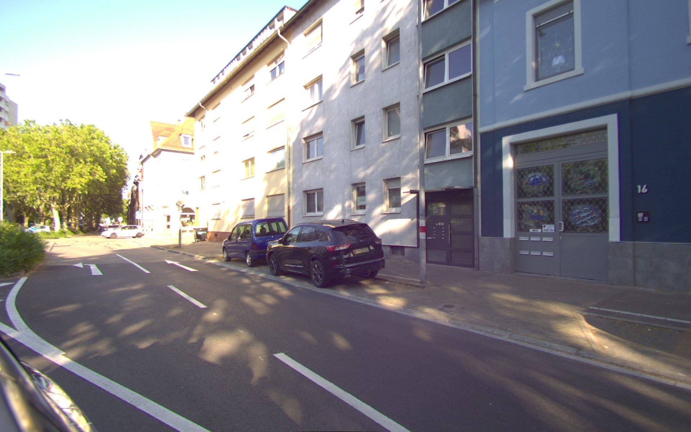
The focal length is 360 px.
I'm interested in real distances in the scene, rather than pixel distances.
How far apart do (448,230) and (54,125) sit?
53.8 metres

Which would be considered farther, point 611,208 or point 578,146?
point 578,146

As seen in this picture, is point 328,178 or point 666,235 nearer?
point 666,235

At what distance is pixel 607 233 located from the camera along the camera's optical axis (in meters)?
8.42

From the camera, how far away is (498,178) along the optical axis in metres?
10.3

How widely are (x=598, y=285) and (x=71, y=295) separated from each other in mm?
11350

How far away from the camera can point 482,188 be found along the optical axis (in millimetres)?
10807

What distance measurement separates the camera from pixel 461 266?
11.6m

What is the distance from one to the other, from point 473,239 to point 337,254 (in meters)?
4.96

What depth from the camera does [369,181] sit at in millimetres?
14731

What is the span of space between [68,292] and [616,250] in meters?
12.0

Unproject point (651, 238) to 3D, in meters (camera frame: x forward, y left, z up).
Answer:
(7.65, -6.63, -0.49)

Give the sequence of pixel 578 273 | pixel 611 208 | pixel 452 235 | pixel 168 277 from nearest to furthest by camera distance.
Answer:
1. pixel 611 208
2. pixel 578 273
3. pixel 168 277
4. pixel 452 235

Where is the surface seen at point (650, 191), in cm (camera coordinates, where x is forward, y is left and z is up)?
(767, -663, 49)

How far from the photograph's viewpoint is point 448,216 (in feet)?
39.4

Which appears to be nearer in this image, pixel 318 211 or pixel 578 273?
pixel 578 273

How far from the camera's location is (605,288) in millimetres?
7638

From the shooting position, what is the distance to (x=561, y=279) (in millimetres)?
8873

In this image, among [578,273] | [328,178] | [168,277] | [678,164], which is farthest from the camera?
[328,178]

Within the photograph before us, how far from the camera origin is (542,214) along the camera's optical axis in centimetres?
960

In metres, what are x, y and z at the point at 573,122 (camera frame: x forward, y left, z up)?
(8.74, -5.68, 2.18)

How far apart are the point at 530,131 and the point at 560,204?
203 centimetres

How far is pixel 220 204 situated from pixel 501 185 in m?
24.1
